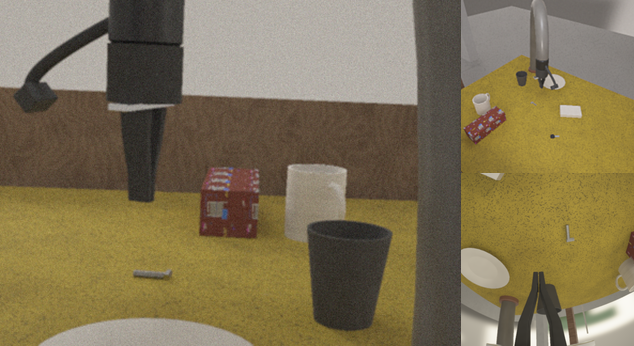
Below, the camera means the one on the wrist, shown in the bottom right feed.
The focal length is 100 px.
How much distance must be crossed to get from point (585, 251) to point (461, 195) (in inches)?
12.23

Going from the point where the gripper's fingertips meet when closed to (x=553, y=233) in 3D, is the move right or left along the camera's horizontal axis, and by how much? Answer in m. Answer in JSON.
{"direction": "right", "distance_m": 0.026}

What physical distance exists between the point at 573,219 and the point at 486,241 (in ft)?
0.640

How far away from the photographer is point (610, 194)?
144 mm

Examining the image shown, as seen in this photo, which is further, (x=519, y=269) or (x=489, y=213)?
(x=519, y=269)

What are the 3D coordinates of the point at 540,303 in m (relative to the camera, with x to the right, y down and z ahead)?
(-0.019, 0.130, 0.276)

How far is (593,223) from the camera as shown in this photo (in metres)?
0.189

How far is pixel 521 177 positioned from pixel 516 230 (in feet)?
0.339

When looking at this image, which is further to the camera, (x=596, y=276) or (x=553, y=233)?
(x=596, y=276)

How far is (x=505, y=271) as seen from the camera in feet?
0.801

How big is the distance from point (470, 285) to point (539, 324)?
2.091 meters

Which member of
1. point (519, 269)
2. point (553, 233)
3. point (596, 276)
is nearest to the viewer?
point (553, 233)

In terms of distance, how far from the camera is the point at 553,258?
0.817ft

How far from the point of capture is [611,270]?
31.5 cm

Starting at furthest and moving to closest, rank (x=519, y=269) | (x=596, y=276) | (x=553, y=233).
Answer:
(x=596, y=276) > (x=519, y=269) > (x=553, y=233)

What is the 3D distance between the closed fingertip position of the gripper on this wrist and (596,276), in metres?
0.272

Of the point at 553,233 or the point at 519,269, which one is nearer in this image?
the point at 553,233

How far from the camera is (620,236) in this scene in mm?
215

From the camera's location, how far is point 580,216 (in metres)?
0.178

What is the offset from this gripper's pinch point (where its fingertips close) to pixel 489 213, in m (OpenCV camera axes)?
(-0.098, -0.113, 0.019)

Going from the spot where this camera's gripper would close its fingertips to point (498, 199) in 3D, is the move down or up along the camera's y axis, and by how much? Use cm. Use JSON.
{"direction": "up", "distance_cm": 13.1}

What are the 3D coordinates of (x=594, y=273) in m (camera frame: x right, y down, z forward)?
(0.160, 0.047, 0.312)

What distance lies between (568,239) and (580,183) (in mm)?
115

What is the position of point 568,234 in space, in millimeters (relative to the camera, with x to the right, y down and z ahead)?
(43, -52, 197)

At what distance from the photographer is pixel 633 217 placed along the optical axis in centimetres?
17.5

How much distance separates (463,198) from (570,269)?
0.320 meters

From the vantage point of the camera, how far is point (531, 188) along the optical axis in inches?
5.37
